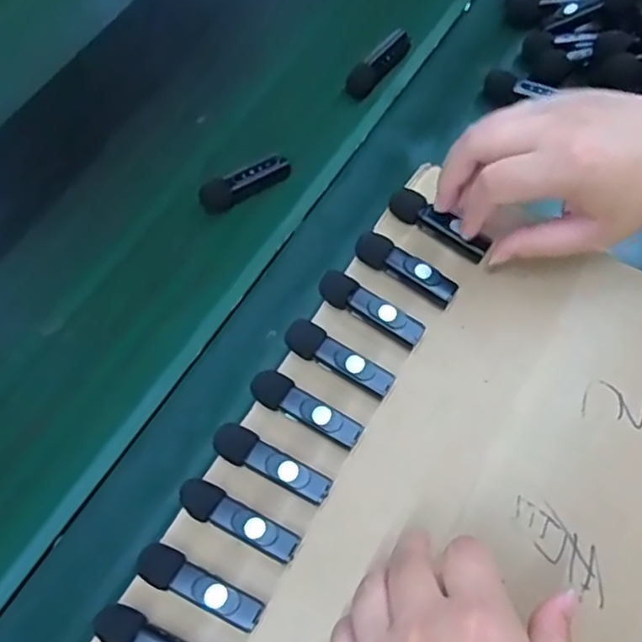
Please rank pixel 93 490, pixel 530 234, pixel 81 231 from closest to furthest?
pixel 530 234
pixel 93 490
pixel 81 231

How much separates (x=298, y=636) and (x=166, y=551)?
3.02 inches

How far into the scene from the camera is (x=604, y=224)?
326mm

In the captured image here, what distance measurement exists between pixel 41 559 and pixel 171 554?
103 mm

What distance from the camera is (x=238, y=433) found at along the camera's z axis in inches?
12.98

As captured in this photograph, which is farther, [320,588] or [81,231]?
[81,231]

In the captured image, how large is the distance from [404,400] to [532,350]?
0.268 ft

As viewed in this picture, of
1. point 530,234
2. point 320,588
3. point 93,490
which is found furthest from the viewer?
point 93,490

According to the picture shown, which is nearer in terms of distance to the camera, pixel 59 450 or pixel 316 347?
pixel 316 347

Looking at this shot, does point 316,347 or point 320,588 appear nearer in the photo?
point 320,588

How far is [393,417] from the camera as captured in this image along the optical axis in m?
0.340

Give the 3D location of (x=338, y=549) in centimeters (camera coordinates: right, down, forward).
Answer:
(0.9, 11.7, 31.1)

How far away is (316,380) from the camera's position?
1.146ft

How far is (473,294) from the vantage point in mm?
372

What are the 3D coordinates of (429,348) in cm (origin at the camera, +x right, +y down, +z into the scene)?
(6.3, 1.7, 35.8)

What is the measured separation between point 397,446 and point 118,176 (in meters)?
0.283

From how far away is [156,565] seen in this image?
302 mm

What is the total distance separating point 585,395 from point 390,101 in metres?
0.271

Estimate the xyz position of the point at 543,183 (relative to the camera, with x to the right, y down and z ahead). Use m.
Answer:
(0.111, -0.068, 0.315)

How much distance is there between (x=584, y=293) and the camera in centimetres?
37.1

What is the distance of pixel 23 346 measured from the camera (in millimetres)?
413

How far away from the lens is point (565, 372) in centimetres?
35.0

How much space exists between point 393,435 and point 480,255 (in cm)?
12.3
